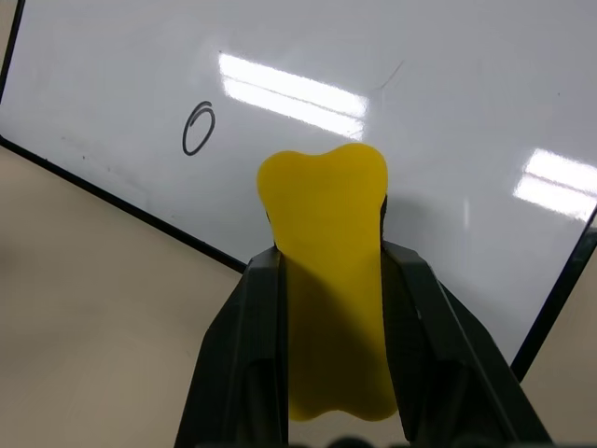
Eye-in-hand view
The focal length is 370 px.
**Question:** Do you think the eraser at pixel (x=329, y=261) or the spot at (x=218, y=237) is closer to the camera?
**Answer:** eraser at pixel (x=329, y=261)

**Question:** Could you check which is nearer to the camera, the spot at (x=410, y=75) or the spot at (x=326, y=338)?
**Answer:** spot at (x=326, y=338)

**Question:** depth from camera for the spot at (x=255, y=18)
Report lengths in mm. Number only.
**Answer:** 158

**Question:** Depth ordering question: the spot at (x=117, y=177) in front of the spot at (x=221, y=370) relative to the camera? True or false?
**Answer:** false

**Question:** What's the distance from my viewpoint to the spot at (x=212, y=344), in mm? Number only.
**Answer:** 65

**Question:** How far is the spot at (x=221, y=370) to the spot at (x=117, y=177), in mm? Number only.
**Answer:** 157

